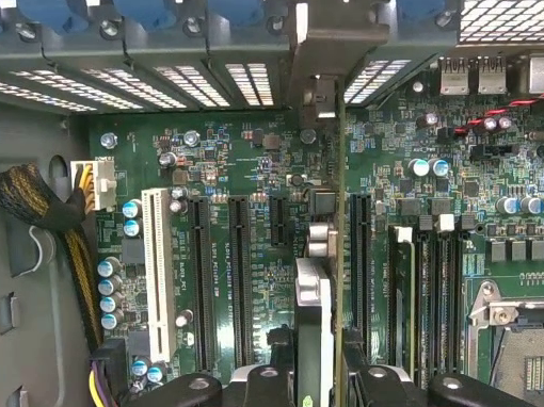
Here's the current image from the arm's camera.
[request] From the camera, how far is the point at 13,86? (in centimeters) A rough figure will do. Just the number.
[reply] 14
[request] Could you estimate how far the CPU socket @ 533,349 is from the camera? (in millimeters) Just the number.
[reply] 214
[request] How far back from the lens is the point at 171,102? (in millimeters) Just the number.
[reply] 182
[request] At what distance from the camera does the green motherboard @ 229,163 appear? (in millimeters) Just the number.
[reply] 213
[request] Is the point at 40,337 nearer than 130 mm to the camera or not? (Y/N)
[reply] N
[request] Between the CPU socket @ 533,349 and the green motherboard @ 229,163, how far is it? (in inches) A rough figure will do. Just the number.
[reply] 7
